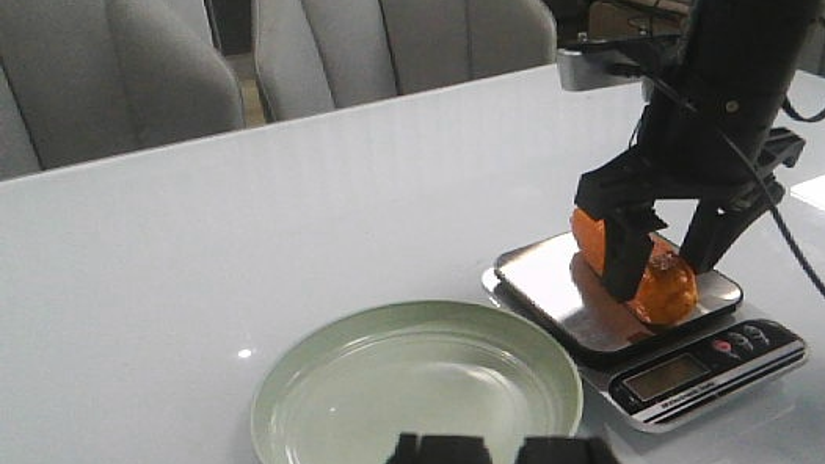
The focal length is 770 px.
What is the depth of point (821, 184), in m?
0.754
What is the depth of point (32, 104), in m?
1.014
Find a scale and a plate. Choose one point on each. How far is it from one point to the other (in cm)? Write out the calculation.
Scale: pixel (661, 375), depth ~ 48.2 cm
Plate: pixel (424, 367), depth ~ 51.9 cm
Offset across the image ~ 15.2 cm
Depth offset = 51.9 - 48.2 = 3.7 cm
Distance = sqrt(offset across the image**2 + depth offset**2) = sqrt(15.2**2 + 3.7**2) = 15.6 cm
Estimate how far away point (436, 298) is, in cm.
60.0
